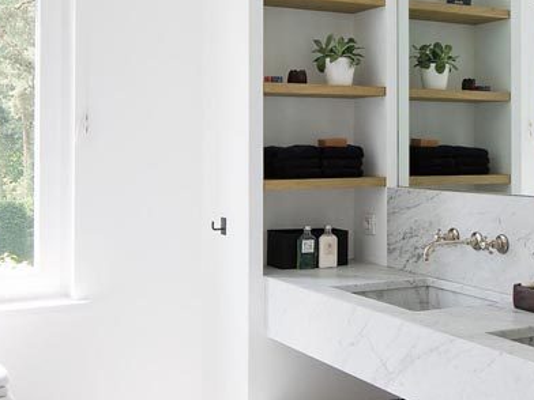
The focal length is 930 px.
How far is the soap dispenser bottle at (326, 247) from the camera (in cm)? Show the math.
Opposite edges: (328, 226), (328, 269)
True span ≈ 14.4 cm
Apparent span = 269 - 226 = 43 px
Distance from the camera = focal length * true span / apparent span = 930 * 14.4 / 43 = 311.4 cm
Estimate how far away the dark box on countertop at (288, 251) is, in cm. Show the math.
Opposite edges: (265, 249), (349, 248)
True span ≈ 27.6 cm
Apparent span = sqrt((349 - 265)^2 + (249 - 248)^2) = 84 px
Distance from the camera = focal length * true span / apparent span = 930 * 27.6 / 84 = 305.6 cm
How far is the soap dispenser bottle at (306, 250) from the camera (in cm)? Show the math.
Opposite edges: (307, 226), (307, 269)
True span ≈ 14.3 cm
Apparent span = 269 - 226 = 43 px
Distance from the camera = focal length * true span / apparent span = 930 * 14.3 / 43 = 309.3 cm
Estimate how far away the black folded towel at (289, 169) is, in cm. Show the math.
Opposite edges: (263, 171), (320, 169)
True span ≈ 18.3 cm
Apparent span = sqrt((320 - 263)^2 + (171 - 169)^2) = 57 px
Distance from the camera = focal length * true span / apparent span = 930 * 18.3 / 57 = 298.6 cm
